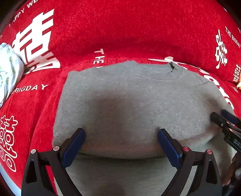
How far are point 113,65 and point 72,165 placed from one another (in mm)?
225

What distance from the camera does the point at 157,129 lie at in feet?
0.41

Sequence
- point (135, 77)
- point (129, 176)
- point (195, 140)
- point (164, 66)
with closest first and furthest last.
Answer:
1. point (129, 176)
2. point (195, 140)
3. point (135, 77)
4. point (164, 66)

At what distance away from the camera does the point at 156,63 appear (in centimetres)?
26.1

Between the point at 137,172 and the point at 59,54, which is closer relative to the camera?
the point at 137,172

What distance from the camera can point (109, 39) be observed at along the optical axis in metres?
0.23

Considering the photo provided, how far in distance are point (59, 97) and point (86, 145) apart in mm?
140

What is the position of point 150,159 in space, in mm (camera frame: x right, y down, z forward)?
(37, 72, 99)

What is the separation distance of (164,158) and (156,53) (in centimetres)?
30.3

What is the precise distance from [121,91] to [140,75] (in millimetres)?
67

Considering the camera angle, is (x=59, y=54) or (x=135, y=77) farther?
(x=59, y=54)

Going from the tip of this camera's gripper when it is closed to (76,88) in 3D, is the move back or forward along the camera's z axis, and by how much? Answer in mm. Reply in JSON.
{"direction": "forward", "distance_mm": 25}

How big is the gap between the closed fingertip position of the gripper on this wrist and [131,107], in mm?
36

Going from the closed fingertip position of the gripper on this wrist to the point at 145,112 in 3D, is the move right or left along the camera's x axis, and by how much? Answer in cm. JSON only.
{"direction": "right", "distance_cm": 3.7}

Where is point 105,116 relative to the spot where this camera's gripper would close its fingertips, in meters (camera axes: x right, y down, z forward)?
(-0.023, -0.015, 0.000)

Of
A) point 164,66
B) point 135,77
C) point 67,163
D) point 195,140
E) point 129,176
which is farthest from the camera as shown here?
point 164,66

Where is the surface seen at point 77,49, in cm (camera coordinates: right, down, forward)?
(-14.7, -17.9, 24.8)

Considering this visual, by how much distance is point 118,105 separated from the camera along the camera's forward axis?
5.73 inches

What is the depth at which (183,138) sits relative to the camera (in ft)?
0.37

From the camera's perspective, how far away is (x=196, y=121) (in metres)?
0.13

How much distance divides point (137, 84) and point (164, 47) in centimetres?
18.8

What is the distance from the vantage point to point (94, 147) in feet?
0.33

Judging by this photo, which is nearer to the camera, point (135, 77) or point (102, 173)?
point (102, 173)

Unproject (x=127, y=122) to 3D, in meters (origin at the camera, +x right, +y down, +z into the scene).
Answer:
(0.008, 0.027, 0.130)

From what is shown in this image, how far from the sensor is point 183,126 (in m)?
0.12

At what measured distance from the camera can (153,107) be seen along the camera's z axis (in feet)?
0.48

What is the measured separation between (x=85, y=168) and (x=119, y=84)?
0.15 metres
